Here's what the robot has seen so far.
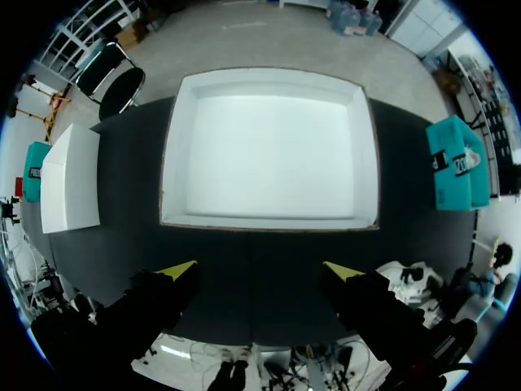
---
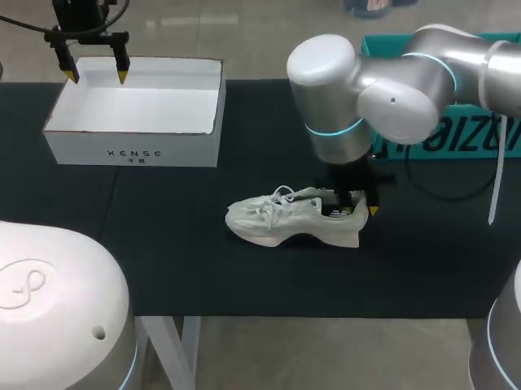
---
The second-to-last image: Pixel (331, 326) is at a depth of 34.7 cm.
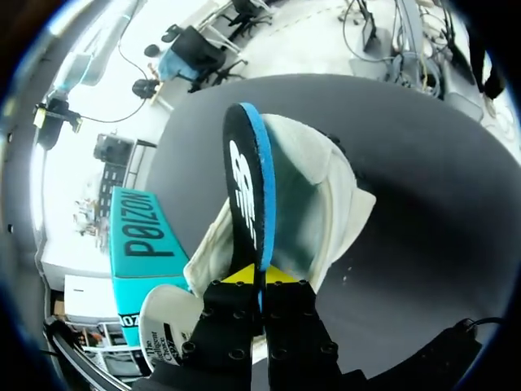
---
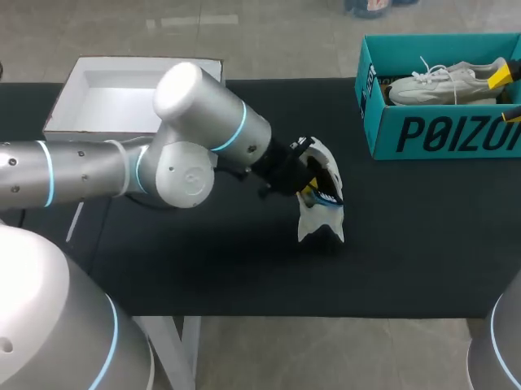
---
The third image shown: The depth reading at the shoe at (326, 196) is 9.1 cm.
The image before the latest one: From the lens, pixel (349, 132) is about 15.7 cm away.
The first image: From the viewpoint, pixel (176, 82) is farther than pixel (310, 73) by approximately 46.7 cm.
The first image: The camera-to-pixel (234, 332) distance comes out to 34.8 cm.
